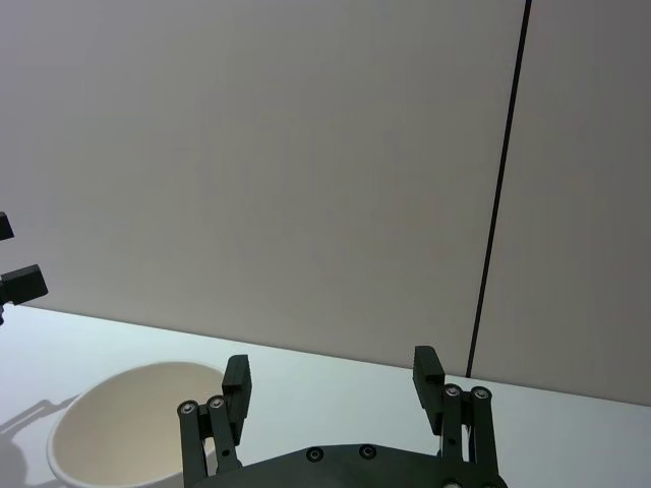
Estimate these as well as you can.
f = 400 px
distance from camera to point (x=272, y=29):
13.4 inches.
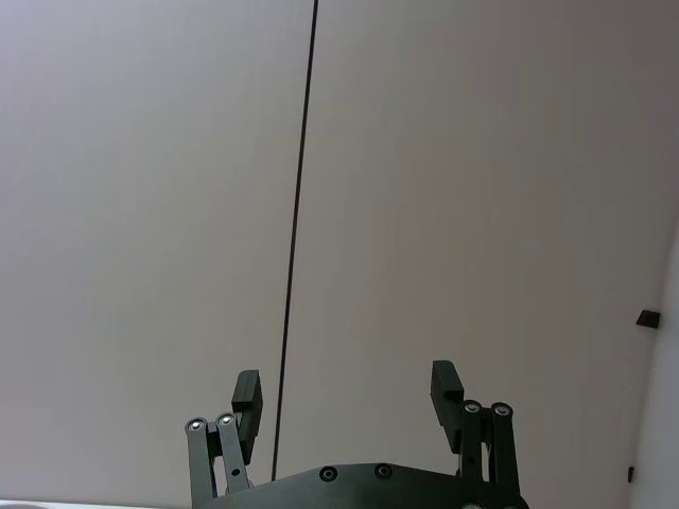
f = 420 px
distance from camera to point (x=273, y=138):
17.2 inches.
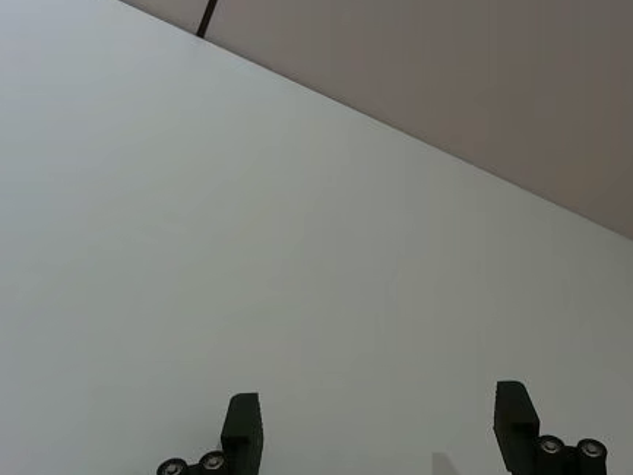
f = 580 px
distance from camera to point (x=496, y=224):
14.5 inches.
